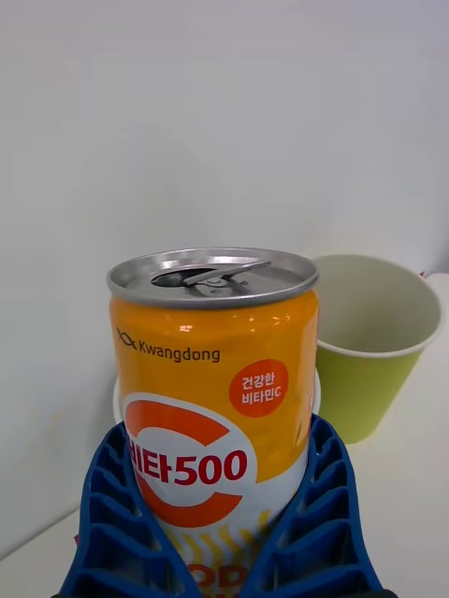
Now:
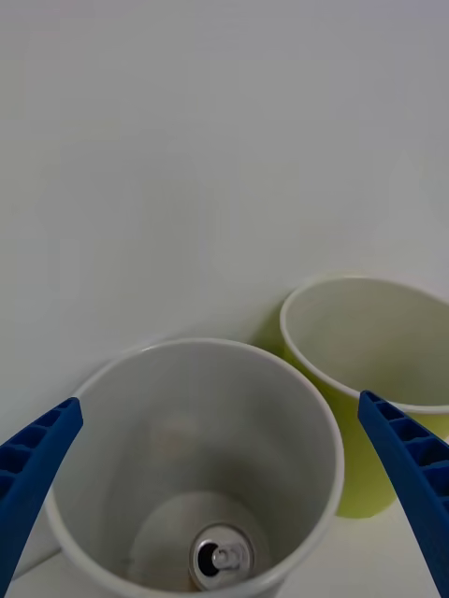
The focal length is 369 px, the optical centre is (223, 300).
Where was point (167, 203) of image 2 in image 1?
[175, 220]
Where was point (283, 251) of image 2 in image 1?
[269, 243]
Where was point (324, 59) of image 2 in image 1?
[288, 91]
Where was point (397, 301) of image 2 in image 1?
[367, 273]
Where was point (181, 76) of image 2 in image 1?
[178, 127]
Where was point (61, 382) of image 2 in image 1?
[108, 359]
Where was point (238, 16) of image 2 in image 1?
[217, 75]
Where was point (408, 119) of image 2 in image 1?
[366, 122]
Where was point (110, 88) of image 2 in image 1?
[129, 146]
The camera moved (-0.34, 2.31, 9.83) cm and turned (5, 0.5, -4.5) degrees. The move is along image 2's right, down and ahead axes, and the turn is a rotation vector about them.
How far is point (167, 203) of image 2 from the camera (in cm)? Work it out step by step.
In image 1: (175, 220)
Lens distortion: small
Without the rotation = (175, 220) rotated by (-5, -0.5, 4.5) degrees = (178, 250)
Disparity in y = 250 - 203 = 47 px
Pixels from centre = 250 - 300 = -50 px
Depth = (focal length * move down - pixels from centre * move ahead) / disparity = (369 * 2.31 - (-50) * 9.83) / 47 = (852.39 - (-491.5)) / 47 = 1343.89 / 47 = 28.6 cm
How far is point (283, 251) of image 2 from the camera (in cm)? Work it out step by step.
In image 1: (269, 243)
Lens distortion: small
Without the rotation = (269, 243) rotated by (-5, -0.5, 4.5) degrees = (268, 279)
Disparity in y = 279 - 251 = 28 px
Pixels from centre = 279 - 300 = -21 px
Depth = (focal length * move down - pixels from centre * move ahead) / disparity = (369 * 2.31 - (-21) * 9.83) / 28 = (852.39 - (-206.43)) / 28 = 1058.82 / 28 = 37.8 cm
